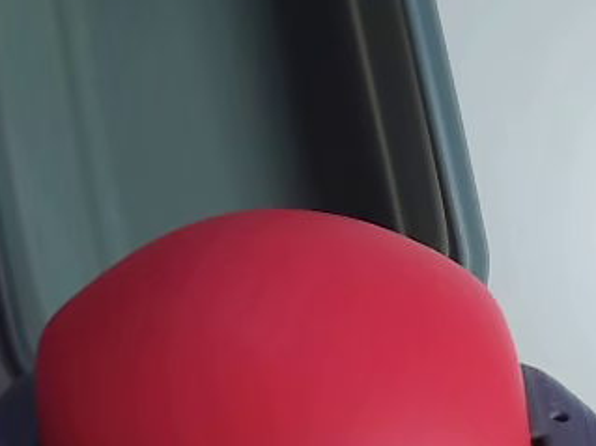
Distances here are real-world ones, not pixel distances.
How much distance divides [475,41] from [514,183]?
0.148 ft

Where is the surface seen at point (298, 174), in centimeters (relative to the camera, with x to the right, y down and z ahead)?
(0.0, -1.4, 30.4)

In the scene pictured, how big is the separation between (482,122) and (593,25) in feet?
0.154

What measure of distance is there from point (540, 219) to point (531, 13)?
0.210 feet

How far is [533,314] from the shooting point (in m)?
0.297

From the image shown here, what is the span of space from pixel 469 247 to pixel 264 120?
0.094 m

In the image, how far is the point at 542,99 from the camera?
11.92 inches

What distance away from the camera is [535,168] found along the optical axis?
30.1 centimetres

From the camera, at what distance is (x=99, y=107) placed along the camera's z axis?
303 mm

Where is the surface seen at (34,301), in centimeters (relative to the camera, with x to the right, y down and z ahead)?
(-6.9, 2.1, 25.8)

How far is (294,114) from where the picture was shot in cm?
30.5

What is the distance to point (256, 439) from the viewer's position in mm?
94

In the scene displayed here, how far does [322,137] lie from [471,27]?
0.058 meters

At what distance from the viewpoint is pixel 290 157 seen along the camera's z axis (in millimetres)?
305

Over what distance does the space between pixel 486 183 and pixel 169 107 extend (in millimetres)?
98

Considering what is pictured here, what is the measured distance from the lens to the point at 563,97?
0.991ft

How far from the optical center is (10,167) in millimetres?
258

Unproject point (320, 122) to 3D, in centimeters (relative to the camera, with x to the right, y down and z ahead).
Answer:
(0.6, -3.0, 30.2)
